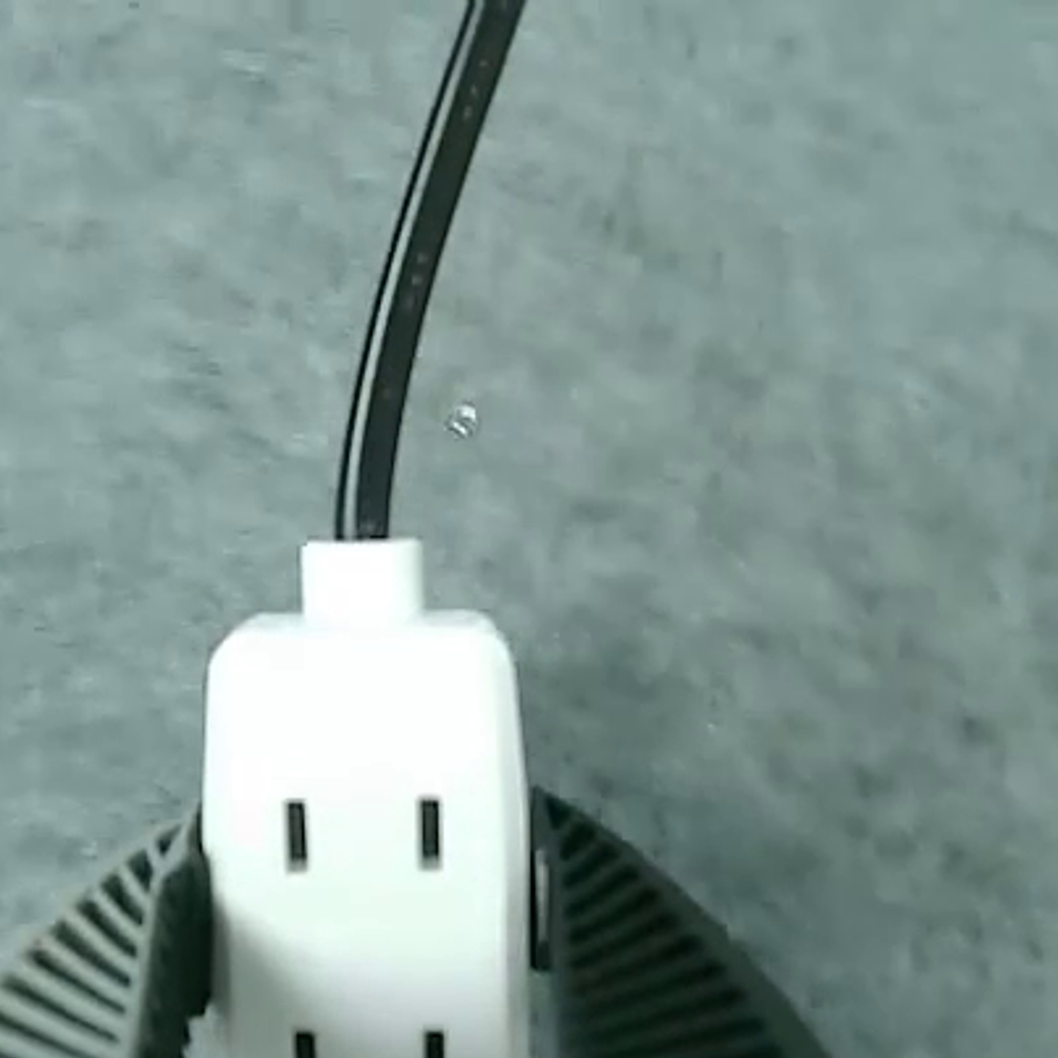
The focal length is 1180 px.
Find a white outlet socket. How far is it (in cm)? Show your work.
Location: (360, 694)
Edge pixels: (203, 842), (526, 842)
Size in pixels = 526 - 203 = 323 px
Physical size ≈ 3.0 cm
Distance from the camera = focal length · physical size / size in pixels = 1180 · 3.0 / 323 = 11.0 cm
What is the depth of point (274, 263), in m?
0.227
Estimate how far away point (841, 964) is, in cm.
18.8
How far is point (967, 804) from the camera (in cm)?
19.8
